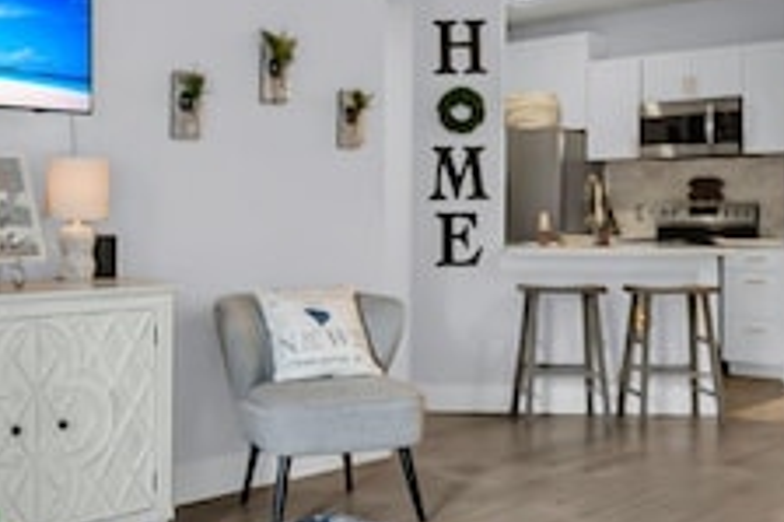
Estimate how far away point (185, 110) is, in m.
4.043
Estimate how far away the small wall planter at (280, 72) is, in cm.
434.4
